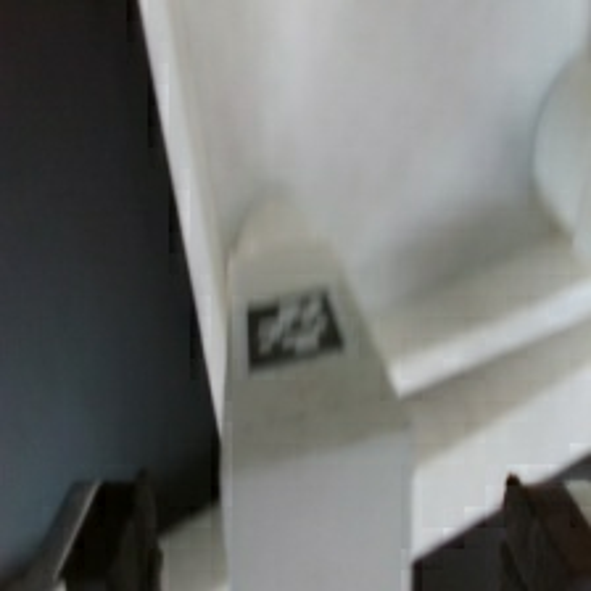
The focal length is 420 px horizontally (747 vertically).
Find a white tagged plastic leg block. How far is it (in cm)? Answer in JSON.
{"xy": [317, 484], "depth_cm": 7.0}
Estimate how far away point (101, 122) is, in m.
0.145
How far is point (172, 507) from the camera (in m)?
0.177
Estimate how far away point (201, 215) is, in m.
0.124
